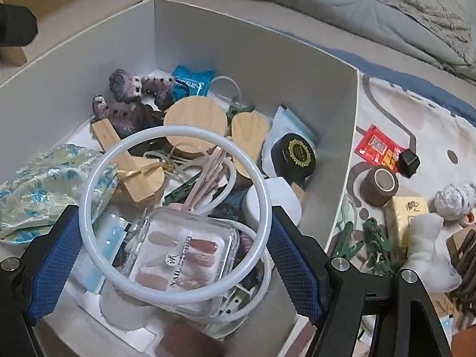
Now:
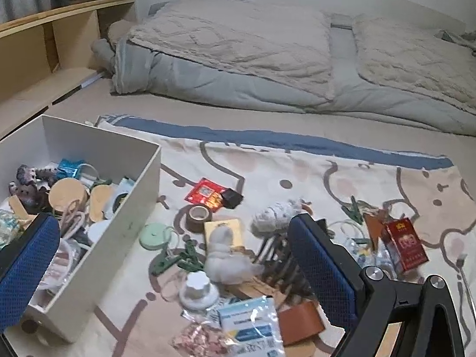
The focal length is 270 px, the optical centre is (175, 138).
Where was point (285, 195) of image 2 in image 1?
[453, 171]
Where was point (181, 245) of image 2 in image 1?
[359, 224]
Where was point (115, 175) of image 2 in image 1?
[265, 101]
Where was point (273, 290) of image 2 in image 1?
[451, 306]
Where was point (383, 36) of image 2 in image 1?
out of view
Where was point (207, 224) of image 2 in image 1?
[395, 200]
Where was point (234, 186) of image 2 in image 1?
[408, 145]
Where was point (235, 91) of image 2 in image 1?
[377, 22]
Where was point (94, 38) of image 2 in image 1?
out of view
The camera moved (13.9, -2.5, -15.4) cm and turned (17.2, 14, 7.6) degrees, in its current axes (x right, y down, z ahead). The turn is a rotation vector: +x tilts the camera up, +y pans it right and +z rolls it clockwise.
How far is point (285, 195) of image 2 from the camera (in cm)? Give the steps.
In image 1: (453, 171)
Lens distortion: too large to triangulate
Depth ≈ 44.4 cm
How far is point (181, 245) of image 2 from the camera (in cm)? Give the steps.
In image 1: (359, 224)
Lens distortion: too large to triangulate
Depth ≈ 37.9 cm
